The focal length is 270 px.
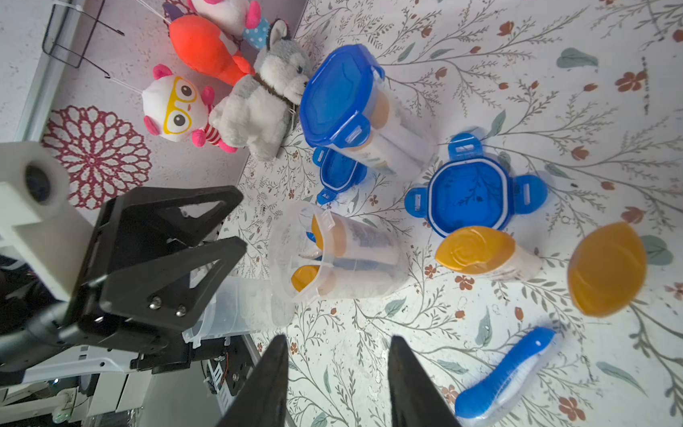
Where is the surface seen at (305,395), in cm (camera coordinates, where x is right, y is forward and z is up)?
(-5.1, 38.4, -23.2)

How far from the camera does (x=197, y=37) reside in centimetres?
50.8

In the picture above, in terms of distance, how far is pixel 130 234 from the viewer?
185 mm

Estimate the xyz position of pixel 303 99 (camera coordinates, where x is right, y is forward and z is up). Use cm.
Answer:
(-3.7, 26.1, 10.6)

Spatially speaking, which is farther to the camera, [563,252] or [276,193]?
[276,193]

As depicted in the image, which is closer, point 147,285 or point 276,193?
point 147,285

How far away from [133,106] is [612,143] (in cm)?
77.6

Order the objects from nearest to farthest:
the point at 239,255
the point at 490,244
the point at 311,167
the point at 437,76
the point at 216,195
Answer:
the point at 490,244 < the point at 239,255 < the point at 216,195 < the point at 437,76 < the point at 311,167

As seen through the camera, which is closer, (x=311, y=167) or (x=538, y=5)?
(x=538, y=5)

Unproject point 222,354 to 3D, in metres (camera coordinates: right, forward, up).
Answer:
(-0.229, 0.526, -0.250)

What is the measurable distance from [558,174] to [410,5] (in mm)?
316

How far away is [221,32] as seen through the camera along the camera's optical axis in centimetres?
52.8

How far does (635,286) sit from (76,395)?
1607 millimetres

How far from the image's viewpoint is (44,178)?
0.135 metres

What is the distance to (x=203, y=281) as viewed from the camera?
0.194 meters

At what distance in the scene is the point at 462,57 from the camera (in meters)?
0.317

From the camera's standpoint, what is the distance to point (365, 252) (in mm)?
266

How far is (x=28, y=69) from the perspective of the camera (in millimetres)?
461

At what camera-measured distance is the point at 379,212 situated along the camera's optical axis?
0.358 m

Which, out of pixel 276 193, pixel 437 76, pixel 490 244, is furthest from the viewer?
pixel 276 193

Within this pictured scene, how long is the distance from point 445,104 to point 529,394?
0.904ft

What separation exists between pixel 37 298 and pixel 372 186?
32.8 cm

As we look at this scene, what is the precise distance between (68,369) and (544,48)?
68.4 cm
